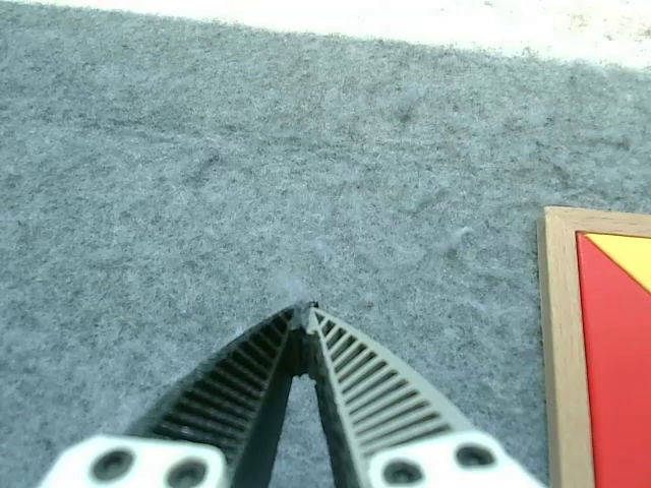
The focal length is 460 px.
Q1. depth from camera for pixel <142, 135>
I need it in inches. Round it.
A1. 8 in

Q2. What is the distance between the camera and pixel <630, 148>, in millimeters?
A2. 188 mm

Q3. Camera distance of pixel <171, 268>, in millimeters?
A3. 180 mm

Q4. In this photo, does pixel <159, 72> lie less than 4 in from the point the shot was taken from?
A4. nope

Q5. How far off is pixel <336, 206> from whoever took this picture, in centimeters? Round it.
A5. 19 cm

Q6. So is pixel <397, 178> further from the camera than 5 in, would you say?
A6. yep

